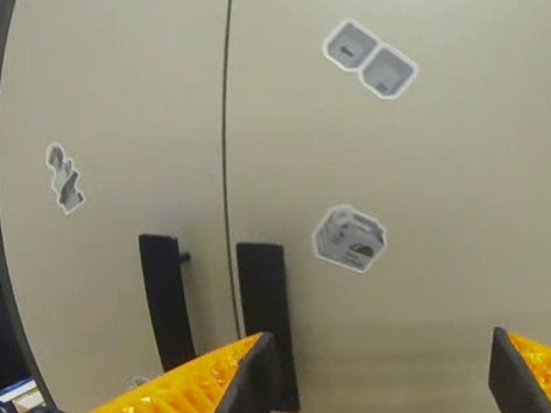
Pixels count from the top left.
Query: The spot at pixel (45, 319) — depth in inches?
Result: 15.8 inches.
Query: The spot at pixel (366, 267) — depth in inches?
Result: 10.6 inches.
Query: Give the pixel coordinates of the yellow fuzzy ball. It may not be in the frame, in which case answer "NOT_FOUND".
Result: NOT_FOUND
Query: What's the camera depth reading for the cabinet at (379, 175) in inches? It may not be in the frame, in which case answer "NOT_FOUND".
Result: 10.2 inches.
